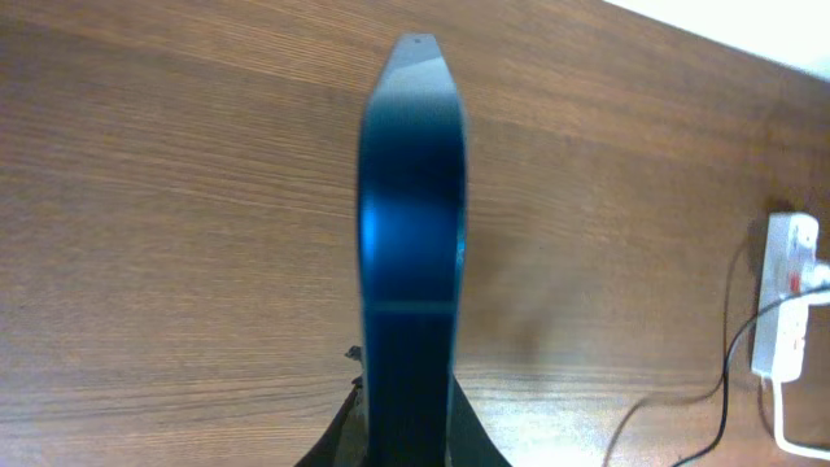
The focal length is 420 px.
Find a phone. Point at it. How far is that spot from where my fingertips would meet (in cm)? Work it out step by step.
Where the fingertips would meet: at (411, 383), depth ≈ 9.5 cm
Phone: at (413, 221), depth ≈ 4.9 cm
Forward = object depth - fingertip depth = 4.9 - 9.5 = -4.6 cm
Right of the fingertips ≈ 0.1 cm
Down from the fingertips ≈ -3.5 cm
Straight-line distance = √(forward² + right² + down²) = √((-4.6)² + 0.1² + (-3.5)²) = 5.8 cm
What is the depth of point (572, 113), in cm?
43.4
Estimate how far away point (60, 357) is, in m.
0.292
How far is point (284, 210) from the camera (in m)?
0.341
